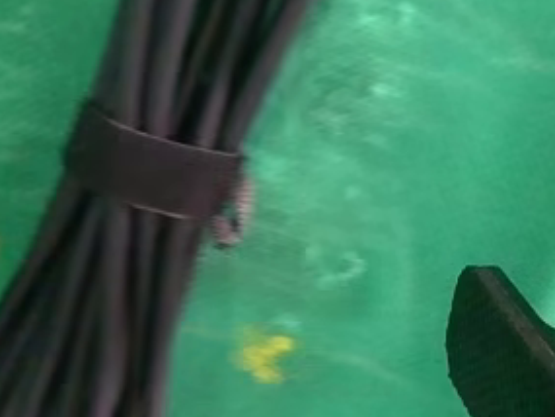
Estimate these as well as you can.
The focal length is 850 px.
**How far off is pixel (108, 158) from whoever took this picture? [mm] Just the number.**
144

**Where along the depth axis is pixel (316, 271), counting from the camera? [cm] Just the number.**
17.8

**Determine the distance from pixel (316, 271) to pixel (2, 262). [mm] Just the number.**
65

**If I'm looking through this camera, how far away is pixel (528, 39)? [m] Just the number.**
0.172

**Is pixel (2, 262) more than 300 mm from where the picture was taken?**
no

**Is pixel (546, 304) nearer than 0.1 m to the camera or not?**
no

